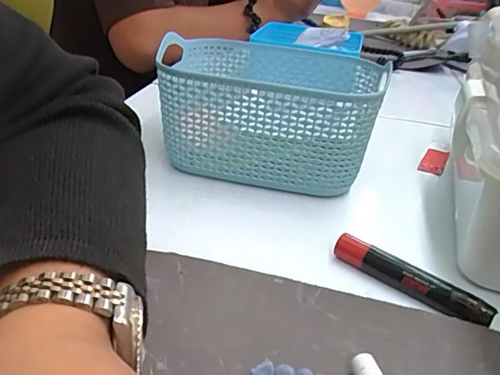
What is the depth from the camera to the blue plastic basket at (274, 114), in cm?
37.8
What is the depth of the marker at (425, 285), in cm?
26.0
